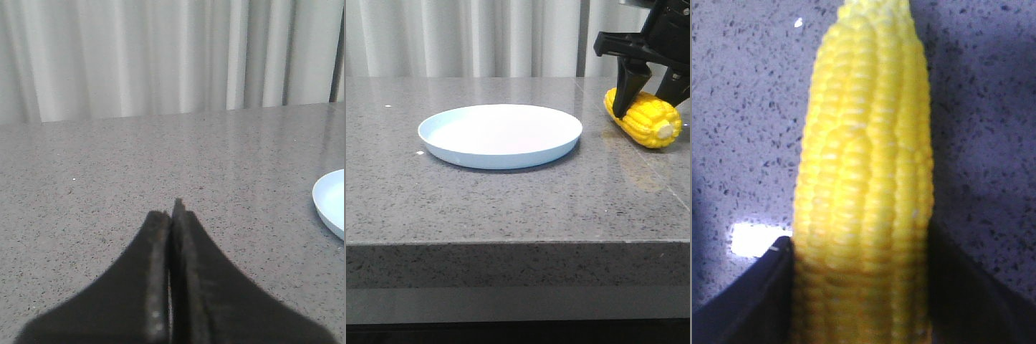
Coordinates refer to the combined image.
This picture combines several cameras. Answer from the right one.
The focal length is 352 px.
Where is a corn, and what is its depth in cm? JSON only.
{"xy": [867, 180], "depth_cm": 10.0}
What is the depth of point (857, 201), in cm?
9.8
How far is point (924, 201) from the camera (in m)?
0.103
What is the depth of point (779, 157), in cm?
15.1
